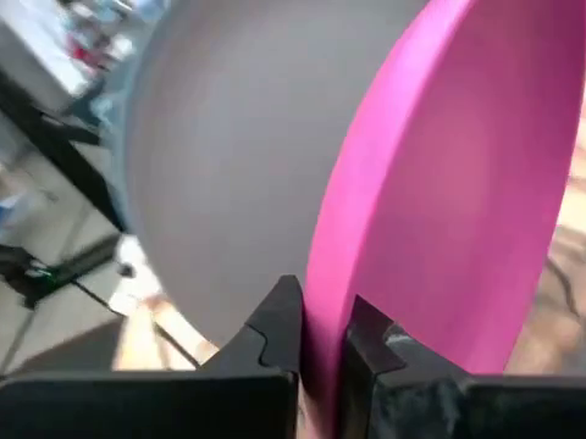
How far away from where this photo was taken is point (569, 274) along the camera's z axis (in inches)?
11.52

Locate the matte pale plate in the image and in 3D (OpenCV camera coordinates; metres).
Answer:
(232,159), at (-0.030, -0.029, 0.190)

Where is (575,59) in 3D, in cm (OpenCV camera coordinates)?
(11.0, -6.3, 15.9)

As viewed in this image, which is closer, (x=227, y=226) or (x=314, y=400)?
(x=314, y=400)

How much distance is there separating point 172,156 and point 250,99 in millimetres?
46

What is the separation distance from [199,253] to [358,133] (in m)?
0.132

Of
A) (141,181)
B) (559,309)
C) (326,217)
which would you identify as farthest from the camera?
(559,309)

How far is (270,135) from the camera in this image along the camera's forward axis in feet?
0.641

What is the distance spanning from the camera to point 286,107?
196 millimetres

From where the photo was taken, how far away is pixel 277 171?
7.88 inches

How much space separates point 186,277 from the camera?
0.190 meters

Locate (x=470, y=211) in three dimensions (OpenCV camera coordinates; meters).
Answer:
(0.075, -0.003, 0.172)

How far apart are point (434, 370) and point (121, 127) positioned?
155mm

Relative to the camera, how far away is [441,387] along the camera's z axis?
4.3 centimetres

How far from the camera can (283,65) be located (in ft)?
0.627

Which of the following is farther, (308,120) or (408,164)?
(308,120)

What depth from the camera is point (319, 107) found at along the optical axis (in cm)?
20.3

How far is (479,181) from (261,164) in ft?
0.322
